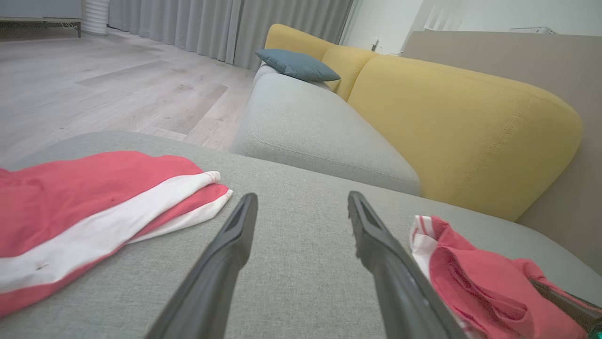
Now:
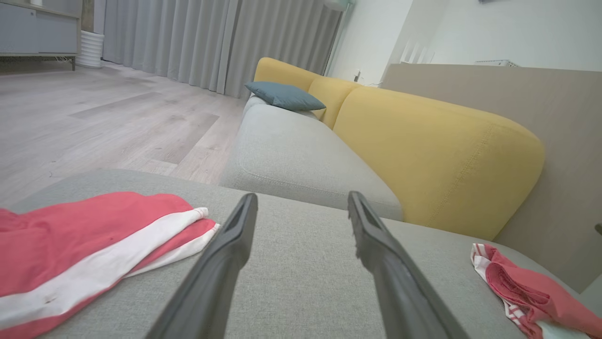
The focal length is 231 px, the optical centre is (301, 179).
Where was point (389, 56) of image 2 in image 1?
[411, 23]
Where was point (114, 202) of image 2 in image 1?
[116, 161]
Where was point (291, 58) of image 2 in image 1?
[304, 25]
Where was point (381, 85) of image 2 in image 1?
[401, 55]
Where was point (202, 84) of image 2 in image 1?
[210, 53]
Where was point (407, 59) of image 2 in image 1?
[431, 26]
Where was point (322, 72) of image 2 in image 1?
[337, 41]
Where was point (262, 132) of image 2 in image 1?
[274, 100]
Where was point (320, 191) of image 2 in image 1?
[337, 163]
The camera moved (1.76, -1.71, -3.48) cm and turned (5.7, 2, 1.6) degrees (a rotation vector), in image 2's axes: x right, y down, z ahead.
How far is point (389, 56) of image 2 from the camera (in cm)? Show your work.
Match in image 1: (411, 23)
Lens distortion: small
Corrected for the turn = (411, 23) rotated by (-5.7, -2, -1.6) degrees = (391, 54)
Shift in x = 391 - 389 = 2 px, too small to triangulate
Estimated depth: about 173.1 cm
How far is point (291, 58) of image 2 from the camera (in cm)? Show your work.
Match in image 1: (304, 25)
Lens distortion: small
Corrected for the turn = (304, 25) rotated by (-5.7, -2, -1.6) degrees = (292, 56)
Shift in y = 56 - 58 = -2 px, too small to triangulate
Estimated depth: about 337.9 cm
